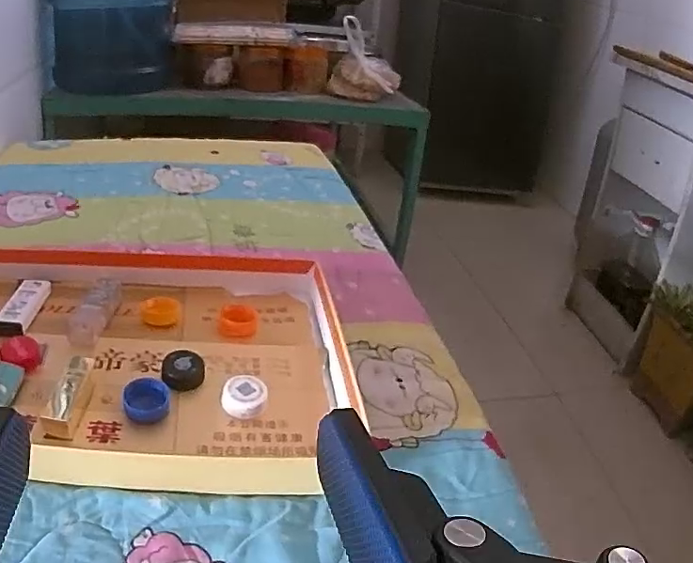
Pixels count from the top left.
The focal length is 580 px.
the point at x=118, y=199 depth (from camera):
633 millimeters.
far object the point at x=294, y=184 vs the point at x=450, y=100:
The point at x=450, y=100.
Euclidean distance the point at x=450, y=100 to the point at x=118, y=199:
1747 millimeters.
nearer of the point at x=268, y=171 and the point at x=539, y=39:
The point at x=268, y=171.
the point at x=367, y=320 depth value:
498 millimeters.
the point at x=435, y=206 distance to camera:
2237 millimeters.
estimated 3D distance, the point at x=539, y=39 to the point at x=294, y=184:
1793 millimeters.
